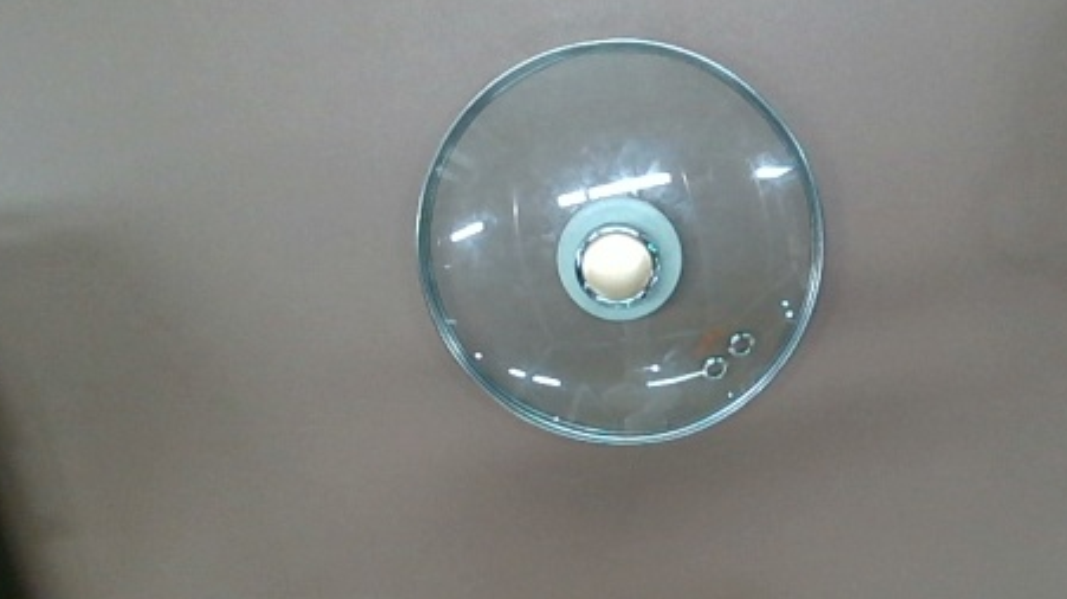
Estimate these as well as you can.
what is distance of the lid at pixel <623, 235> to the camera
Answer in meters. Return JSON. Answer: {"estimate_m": 0.505}
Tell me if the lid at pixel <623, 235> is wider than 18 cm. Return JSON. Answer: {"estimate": true}
